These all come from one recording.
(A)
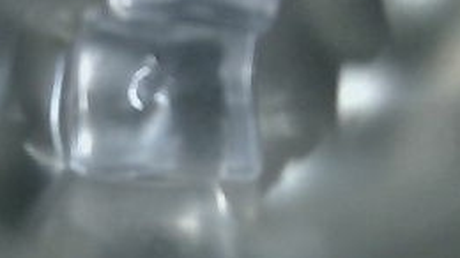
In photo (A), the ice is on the left.
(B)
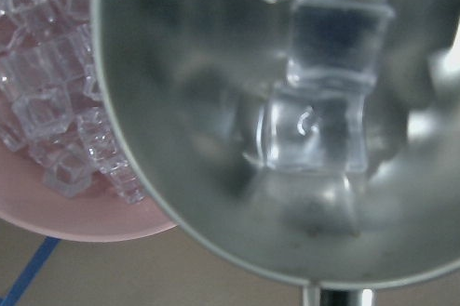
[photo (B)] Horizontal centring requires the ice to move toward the left.
